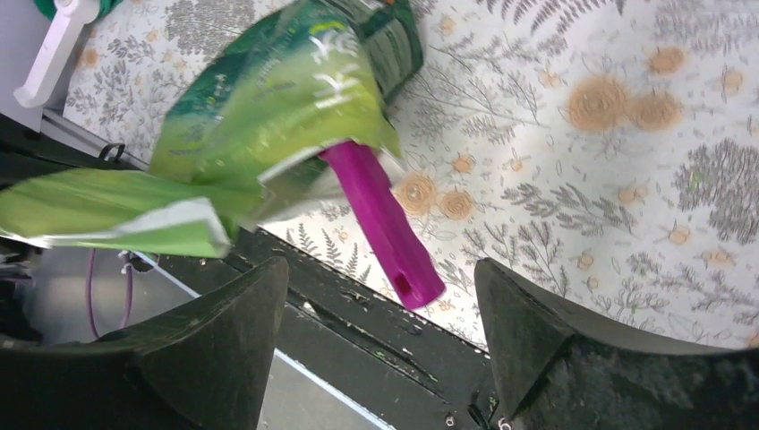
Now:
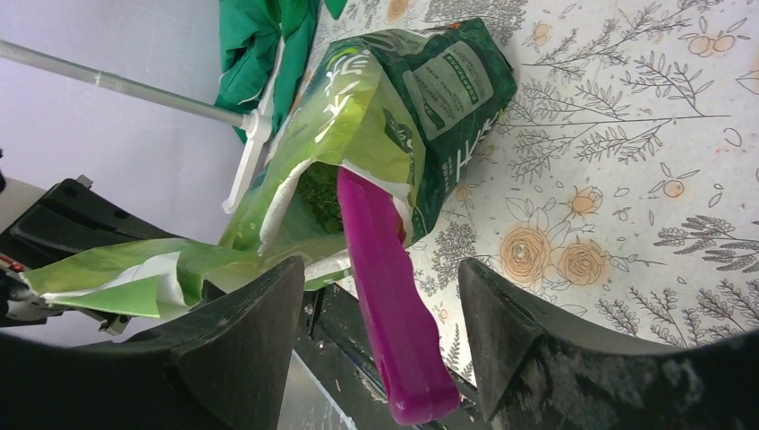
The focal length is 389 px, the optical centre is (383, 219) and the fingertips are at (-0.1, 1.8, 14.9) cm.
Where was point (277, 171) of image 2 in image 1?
[262, 120]
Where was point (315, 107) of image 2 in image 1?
[300, 68]
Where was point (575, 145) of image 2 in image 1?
[462, 123]
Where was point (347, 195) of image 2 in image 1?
[348, 161]
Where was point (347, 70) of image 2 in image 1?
[343, 48]
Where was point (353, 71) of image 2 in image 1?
[349, 51]
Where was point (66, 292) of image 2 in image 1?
[71, 234]
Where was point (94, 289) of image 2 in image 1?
[113, 232]
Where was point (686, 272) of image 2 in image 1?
[515, 215]
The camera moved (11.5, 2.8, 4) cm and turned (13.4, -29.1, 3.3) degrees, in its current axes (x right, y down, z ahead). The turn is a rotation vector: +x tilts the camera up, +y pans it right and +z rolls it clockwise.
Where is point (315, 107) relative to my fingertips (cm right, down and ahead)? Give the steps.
Same point in image 1: (300, 68)
Lens distortion: small
Without the rotation = (300, 68) rotated by (-13.4, 29.1, -3.3) degrees = (496, 165)
Shift in x = 496 - 315 = 181 px
Pixels from centre = 496 - 383 = 113 px
Depth = (focal length · move right - pixels from centre · move ahead) / shift = (389 · 11.5 - 113 · 4) / 181 = (4473.5 - 452) / 181 = 4021.5 / 181 = 22.2 cm
Right of the camera = (x - centre x) · depth / focal length = (315 - 383) · 22.2 / 389 = -3.9 cm
Down from the camera = (y - centre y) · depth / focal length = (107 - 219) · 22.2 / 389 = -6.4 cm
From the fingertips = (right, down, depth) - fingertips = (-3.9, -6.4, 22.2) - (-0.1, 1.8, 14.9) = (-3.8, -8.2, 7.3) cm
Is that point where the fingertips would close? no
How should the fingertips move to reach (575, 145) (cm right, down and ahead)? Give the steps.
Same point in image 1: (462, 123)
Lens distortion: small
Without the rotation = (462, 123) rotated by (-13.4, 29.1, -3.3) degrees = (703, 193)
Shift in x = 703 - 575 = 128 px
Pixels from centre = 703 - 383 = 320 px
Depth = (focal length · move right - pixels from centre · move ahead) / shift = (389 · 11.5 - 320 · 4) / 128 = (4473.5 - 1280) / 128 = 3193.5 / 128 = 24.9 cm
Right of the camera = (x - centre x) · depth / focal length = (575 - 383) · 24.9 / 389 = 12.3 cm
Down from the camera = (y - centre y) · depth / focal length = (145 - 219) · 24.9 / 389 = -4.7 cm
From the fingertips = (right, down, depth) - fingertips = (12.3, -4.7, 24.9) - (-0.1, 1.8, 14.9) = (12.4, -6.5, 10.0) cm
Is that point where the fingertips would close? no
